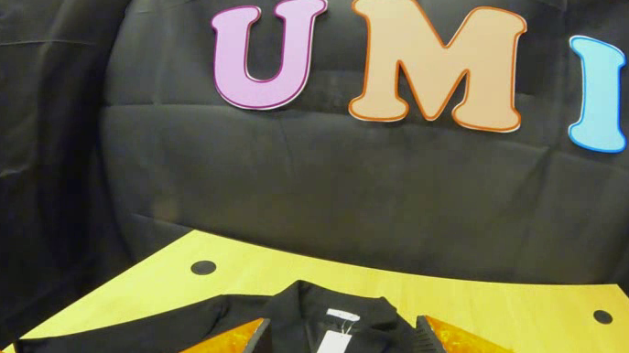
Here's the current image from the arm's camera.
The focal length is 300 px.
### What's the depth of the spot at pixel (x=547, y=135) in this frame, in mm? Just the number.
482

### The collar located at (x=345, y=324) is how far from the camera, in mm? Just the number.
397

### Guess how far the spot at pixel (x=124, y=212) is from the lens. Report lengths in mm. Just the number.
846

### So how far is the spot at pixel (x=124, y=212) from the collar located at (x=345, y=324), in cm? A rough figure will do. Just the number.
82

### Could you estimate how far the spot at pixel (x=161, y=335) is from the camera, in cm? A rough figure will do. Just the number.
34

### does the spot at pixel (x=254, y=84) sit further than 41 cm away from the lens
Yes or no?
yes

